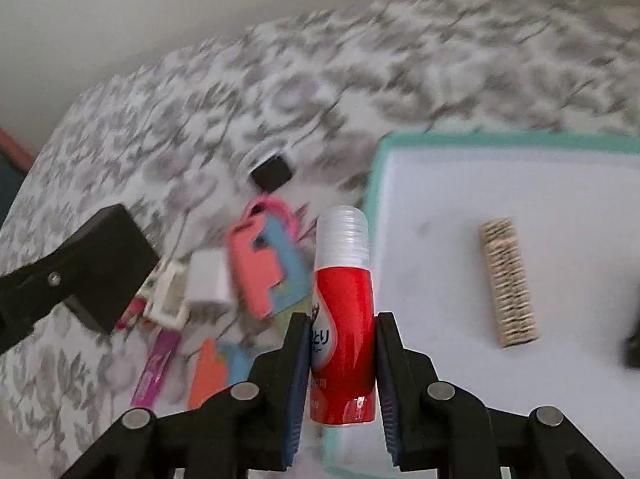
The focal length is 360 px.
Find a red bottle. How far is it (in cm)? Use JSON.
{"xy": [342, 329], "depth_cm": 10.6}
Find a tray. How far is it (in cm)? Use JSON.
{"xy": [599, 211], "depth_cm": 20.6}
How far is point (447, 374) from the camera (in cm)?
19.5
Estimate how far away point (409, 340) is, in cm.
21.3
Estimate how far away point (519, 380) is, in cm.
17.8
